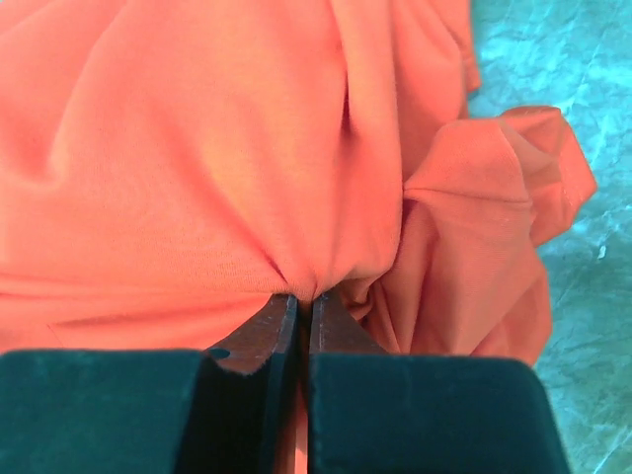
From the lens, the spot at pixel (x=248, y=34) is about 13.7 centimeters away.
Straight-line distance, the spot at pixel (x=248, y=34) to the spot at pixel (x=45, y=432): 13.8 centimeters.
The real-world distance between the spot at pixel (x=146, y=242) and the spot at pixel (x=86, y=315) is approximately 4.4 centimeters.
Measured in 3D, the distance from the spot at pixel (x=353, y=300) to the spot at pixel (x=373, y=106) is 6.9 centimeters.
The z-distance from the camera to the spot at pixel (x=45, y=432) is 3.0 centimeters.
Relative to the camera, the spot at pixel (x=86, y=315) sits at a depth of 14.9 centimeters.
